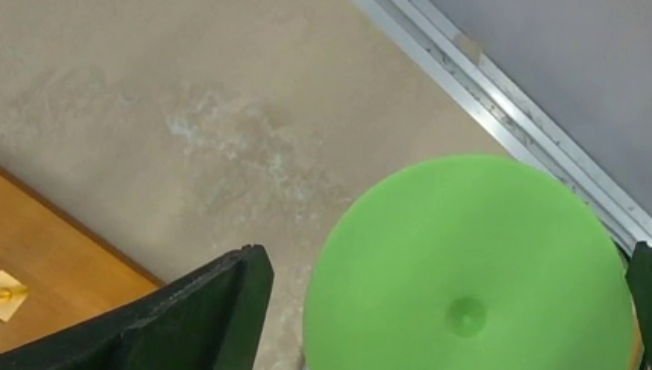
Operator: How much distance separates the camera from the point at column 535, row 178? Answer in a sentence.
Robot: The depth at the point at column 535, row 178 is 6 in.
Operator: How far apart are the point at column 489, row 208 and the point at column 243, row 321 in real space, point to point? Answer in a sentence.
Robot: The straight-line distance between the point at column 489, row 208 and the point at column 243, row 321 is 2 in.
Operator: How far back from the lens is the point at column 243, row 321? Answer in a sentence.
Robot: The depth at the point at column 243, row 321 is 6 in.
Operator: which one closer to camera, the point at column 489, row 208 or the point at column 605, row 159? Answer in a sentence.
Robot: Measured from the camera, the closer of the point at column 489, row 208 and the point at column 605, row 159 is the point at column 489, row 208.
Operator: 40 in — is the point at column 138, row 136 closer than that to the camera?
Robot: Yes
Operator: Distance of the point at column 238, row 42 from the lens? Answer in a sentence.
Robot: The point at column 238, row 42 lies at roughly 20 in from the camera.
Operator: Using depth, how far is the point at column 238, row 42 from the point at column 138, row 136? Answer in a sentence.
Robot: Measured point to point, the point at column 238, row 42 and the point at column 138, row 136 are 4 in apart.
